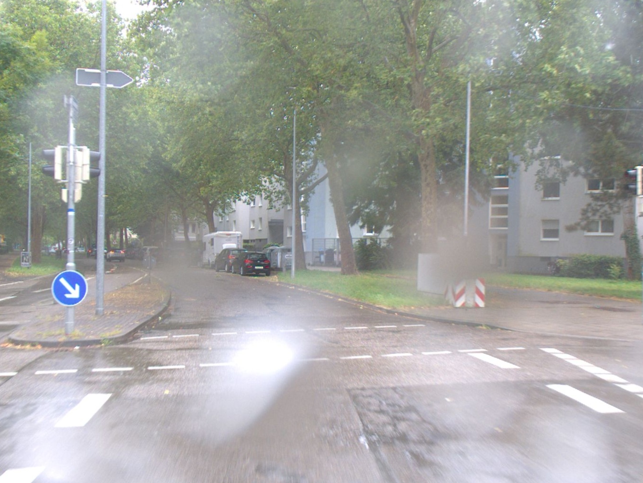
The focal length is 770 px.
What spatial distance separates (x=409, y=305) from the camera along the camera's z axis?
19532 mm

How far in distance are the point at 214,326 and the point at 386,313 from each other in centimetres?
569

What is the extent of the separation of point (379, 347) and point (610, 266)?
4125cm

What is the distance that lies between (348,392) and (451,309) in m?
11.5

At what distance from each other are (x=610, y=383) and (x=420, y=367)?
238 cm

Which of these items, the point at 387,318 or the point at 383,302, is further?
the point at 383,302

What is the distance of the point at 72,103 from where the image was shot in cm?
5710

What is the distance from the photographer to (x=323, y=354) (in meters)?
11.6

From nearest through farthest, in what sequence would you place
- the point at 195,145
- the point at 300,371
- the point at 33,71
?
the point at 300,371
the point at 33,71
the point at 195,145

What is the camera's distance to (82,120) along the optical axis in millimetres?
58166

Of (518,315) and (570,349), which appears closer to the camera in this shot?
(570,349)

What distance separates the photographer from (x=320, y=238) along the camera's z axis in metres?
71.3

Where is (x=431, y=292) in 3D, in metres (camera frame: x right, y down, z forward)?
(3.13, 1.39, 21.77)

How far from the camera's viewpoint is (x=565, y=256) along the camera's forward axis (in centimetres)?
5409

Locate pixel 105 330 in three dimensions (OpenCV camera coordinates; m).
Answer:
(-3.83, 1.49, 13.56)

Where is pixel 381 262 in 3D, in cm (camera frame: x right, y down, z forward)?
(381, 127, 4862)

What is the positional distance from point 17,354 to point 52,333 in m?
2.07

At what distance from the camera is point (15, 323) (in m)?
13.2

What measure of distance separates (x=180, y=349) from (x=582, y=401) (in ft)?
21.3

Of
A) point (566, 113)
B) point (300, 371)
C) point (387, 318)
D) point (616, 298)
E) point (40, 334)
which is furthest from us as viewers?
point (566, 113)

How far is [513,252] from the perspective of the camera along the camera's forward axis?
55068 mm

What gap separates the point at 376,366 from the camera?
1031 cm

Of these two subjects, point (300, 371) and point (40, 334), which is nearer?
point (300, 371)
